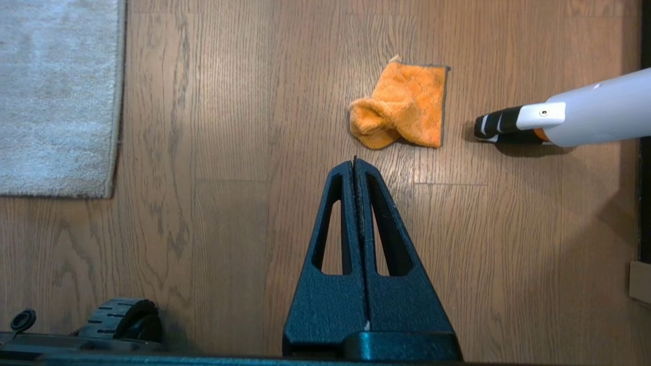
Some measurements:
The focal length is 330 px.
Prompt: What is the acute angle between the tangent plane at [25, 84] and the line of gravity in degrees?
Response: 90

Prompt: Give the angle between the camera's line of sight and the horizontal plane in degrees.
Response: 88

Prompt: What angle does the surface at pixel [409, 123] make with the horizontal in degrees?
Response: 39

